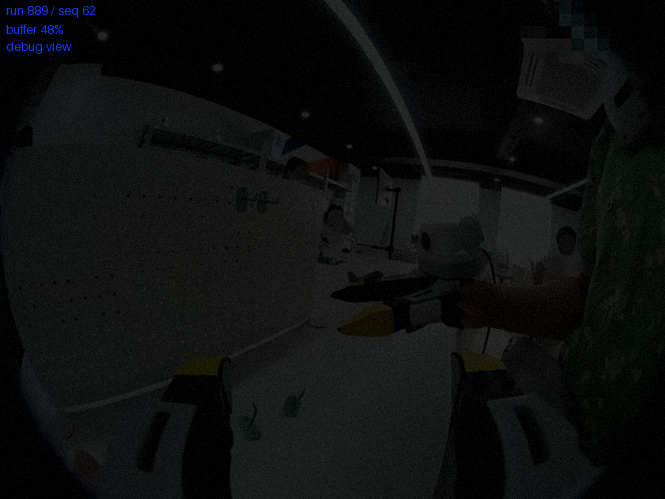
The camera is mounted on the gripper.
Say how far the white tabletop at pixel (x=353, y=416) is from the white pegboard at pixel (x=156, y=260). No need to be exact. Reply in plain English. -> Just about 381 mm.
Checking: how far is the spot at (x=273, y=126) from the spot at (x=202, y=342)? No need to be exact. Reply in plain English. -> Approximately 3754 mm.
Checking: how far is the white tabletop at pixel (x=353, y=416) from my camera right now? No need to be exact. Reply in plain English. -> The white tabletop at pixel (x=353, y=416) sits about 283 mm away.
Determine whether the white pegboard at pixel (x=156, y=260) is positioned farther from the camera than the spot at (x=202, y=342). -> No
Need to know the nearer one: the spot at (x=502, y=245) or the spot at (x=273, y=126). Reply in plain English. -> Closer: the spot at (x=273, y=126)
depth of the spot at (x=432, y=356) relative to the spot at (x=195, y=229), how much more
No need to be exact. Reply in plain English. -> by 189 mm
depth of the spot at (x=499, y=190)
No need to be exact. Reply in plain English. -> It's 4384 mm away.
